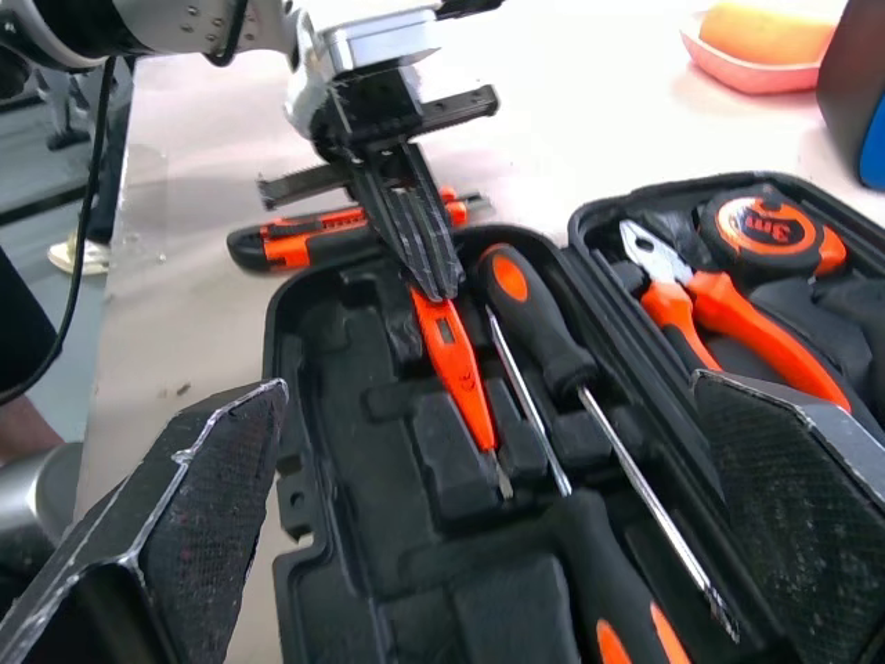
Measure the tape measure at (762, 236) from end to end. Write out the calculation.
True size ≈ 5.9 cm
Edges: (713, 199), (813, 275)
Size in pixels = √((813 − 713)² + (275 − 199)²) = 126 px
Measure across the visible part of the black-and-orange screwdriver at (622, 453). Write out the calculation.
True size ≈ 17.4 cm
Edges: (488, 250), (737, 628)
Size in pixels = √((737 − 488)² + (628 − 250)²) = 453 px
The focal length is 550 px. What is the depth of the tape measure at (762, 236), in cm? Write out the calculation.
Distance = focal length × true size ÷ size in pixels = 550 × 5.9 ÷ 126 = 25.8 cm
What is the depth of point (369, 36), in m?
0.198
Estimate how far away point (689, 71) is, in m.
0.432
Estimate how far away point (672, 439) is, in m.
0.191
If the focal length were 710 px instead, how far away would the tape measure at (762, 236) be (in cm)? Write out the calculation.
Distance = focal length × true size ÷ size in pixels = 710 × 5.9 ÷ 126 = 33.2 cm
